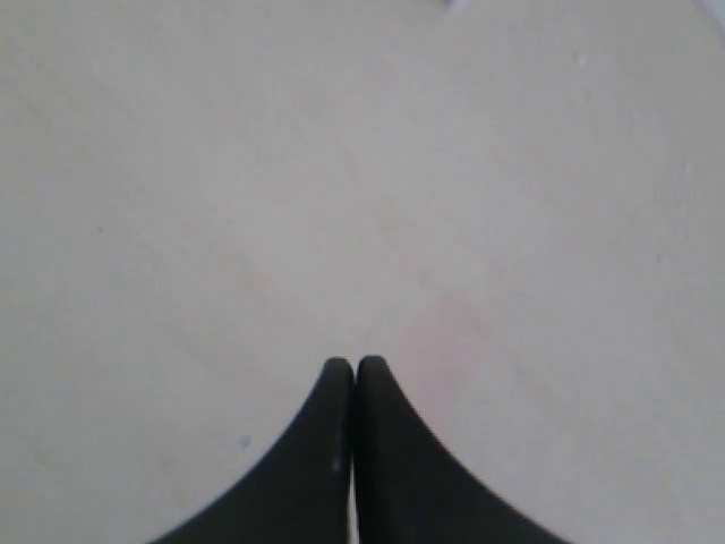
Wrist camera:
Q1. Find the distance between the spot at 462,159 and the camera. Measure in millimetres. Reply in plain English.
A1. The distance from the camera to the spot at 462,159 is 278 mm.

Q2. The spot at 273,169 is how far from the camera? Measure in millimetres. Reply in plain English.
A2. Relative to the camera, the spot at 273,169 sits at a depth of 249 mm.

Q3. How much is the distance from the spot at 462,159 to the spot at 538,517? Measure in millimetres. Reply in plain English.
A3. The direct distance between the spot at 462,159 and the spot at 538,517 works out to 179 mm.

Q4. Quick sanity check: the spot at 537,162 more than 400 mm out from the camera? Write 1 for yes and 0 for no.
A4. 0

Q5. Along the viewing direction, how far away is the spot at 281,126? Measure in millimetres. Reply in plain English.
A5. Relative to the camera, the spot at 281,126 sits at a depth of 252 mm.

Q6. Please tell me the depth of the spot at 641,390 as seen from the camera. Measure in millimetres. Reply in plain English.
A6. The distance from the camera to the spot at 641,390 comes out to 297 mm.

Q7. the depth at the spot at 538,517? Measure in millimetres. Reply in plain English.
A7. The estimated depth of the spot at 538,517 from the camera is 274 mm.

Q8. How far does the camera sit from the spot at 374,296? Measure in millimetres. Reply in plain English.
A8. The image puts the spot at 374,296 at a depth of 258 mm.

